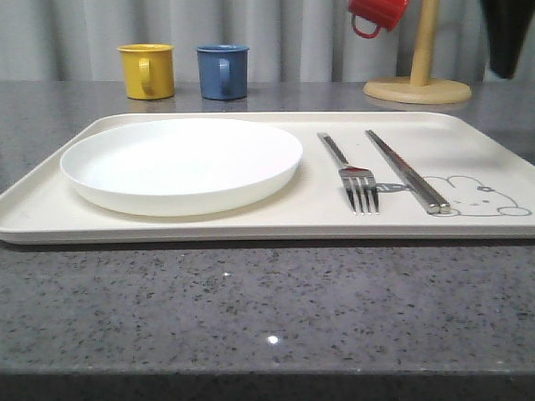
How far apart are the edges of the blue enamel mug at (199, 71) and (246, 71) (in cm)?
6.4
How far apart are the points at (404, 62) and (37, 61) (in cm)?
62.9
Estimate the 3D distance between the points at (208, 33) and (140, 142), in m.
0.396
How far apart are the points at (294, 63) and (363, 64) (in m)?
0.124
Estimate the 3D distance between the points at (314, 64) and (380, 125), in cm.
29.9
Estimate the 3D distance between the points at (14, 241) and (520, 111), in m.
0.884
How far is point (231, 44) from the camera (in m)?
0.815
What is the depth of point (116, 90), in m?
0.778
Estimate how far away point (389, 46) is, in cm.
74.8
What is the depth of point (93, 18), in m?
0.733
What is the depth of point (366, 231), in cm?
26.1
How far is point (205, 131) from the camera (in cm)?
44.4
